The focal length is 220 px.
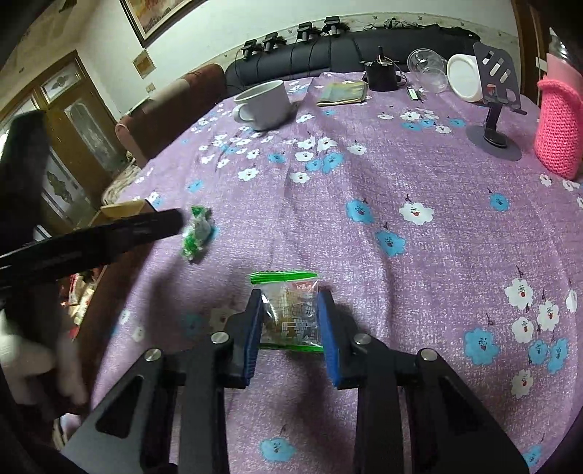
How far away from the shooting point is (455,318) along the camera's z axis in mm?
98

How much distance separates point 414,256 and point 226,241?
153 mm

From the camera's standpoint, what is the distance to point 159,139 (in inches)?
45.12

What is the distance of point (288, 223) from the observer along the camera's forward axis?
18.1cm

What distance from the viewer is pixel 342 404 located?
0.09 m

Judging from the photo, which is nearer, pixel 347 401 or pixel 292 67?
pixel 347 401

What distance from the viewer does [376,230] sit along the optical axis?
145 mm

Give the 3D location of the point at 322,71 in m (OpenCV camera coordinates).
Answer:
(0.196, -0.987, 1.026)

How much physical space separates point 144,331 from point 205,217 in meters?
0.13

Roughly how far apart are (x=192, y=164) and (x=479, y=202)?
0.38 m

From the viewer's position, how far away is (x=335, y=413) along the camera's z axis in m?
0.09

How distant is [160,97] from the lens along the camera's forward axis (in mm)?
1039

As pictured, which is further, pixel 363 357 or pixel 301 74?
pixel 301 74

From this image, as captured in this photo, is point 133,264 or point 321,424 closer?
point 321,424

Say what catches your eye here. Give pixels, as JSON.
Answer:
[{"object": "clear green-edged packet", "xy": [288, 310]}]

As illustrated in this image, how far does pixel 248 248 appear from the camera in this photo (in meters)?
0.18

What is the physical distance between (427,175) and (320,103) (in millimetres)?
245

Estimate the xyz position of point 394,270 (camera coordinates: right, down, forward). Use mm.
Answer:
(66, 19, 130)
